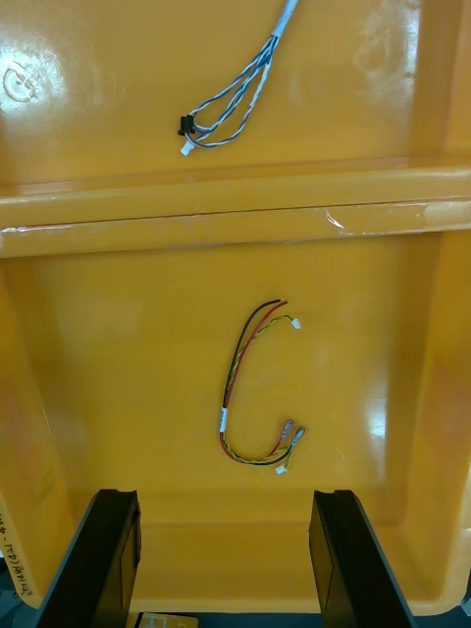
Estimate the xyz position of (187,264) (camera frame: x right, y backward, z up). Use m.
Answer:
(-0.027, -0.267, 0.034)

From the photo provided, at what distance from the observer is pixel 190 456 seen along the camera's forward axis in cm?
32.8

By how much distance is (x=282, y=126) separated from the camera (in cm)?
23.4

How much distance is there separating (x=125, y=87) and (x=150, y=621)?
0.406 metres

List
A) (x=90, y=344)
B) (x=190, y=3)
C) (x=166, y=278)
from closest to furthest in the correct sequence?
1. (x=190, y=3)
2. (x=166, y=278)
3. (x=90, y=344)

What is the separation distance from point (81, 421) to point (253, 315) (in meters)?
0.170

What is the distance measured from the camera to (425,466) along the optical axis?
0.973ft

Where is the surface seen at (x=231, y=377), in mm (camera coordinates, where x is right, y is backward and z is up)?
(3, -297, -49)

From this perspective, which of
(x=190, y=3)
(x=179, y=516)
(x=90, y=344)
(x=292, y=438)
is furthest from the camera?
(x=179, y=516)

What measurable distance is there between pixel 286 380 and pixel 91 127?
0.718 ft

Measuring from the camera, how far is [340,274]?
26.6 cm

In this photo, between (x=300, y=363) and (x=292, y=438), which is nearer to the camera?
(x=300, y=363)

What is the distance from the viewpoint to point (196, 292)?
275 mm

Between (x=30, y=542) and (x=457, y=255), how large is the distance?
0.372 metres

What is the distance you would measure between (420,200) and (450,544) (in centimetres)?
24.0

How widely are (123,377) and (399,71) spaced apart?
0.901 ft

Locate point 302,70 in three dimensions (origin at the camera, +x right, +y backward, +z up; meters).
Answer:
(0.044, -0.223, 0.141)

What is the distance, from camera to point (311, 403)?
0.996ft

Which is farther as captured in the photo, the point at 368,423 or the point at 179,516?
the point at 179,516

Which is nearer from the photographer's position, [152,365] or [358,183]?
[358,183]

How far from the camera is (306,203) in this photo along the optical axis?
18.8cm

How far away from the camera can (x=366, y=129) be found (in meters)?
0.232

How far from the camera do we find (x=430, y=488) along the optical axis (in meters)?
0.292
